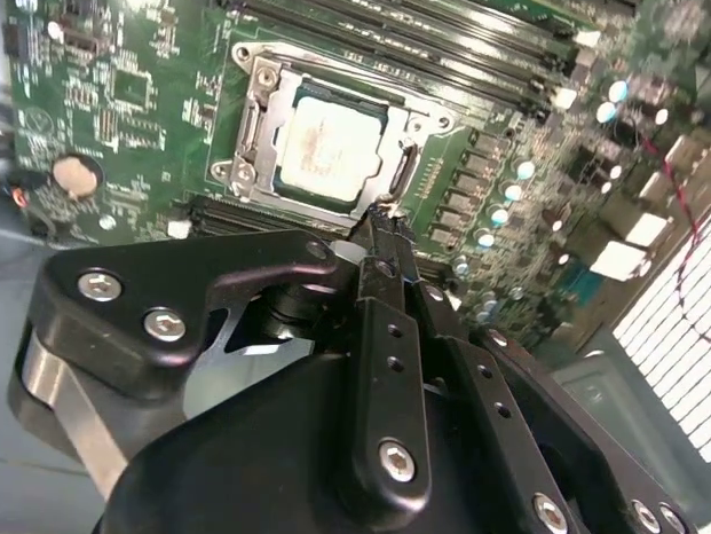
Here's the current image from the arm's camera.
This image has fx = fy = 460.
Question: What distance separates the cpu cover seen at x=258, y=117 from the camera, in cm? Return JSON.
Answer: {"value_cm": 20.1}

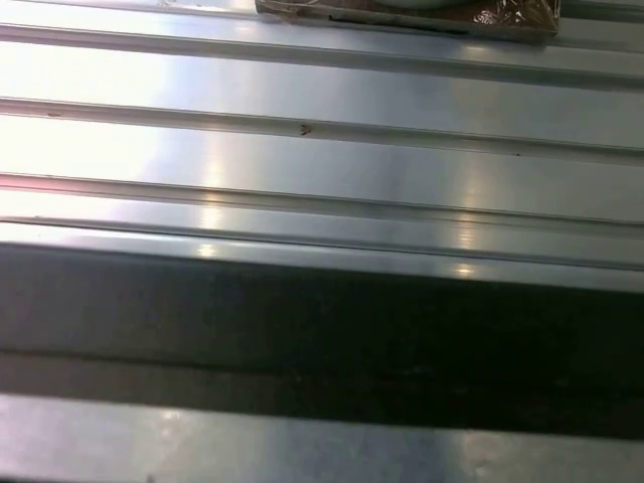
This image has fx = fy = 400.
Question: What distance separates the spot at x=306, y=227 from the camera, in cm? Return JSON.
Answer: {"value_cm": 20.3}

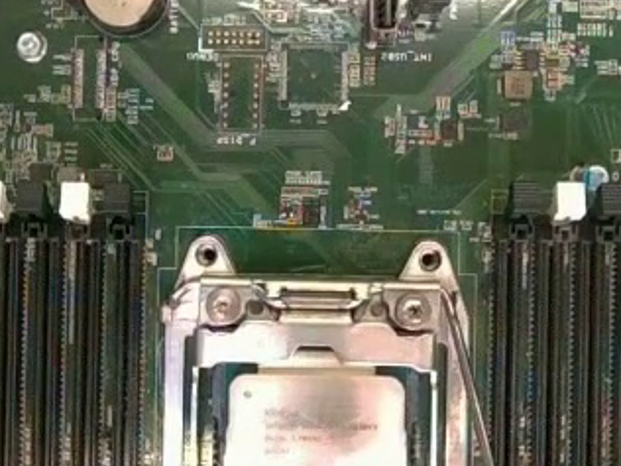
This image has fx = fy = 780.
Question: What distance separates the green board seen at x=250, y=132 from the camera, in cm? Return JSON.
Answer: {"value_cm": 19.7}

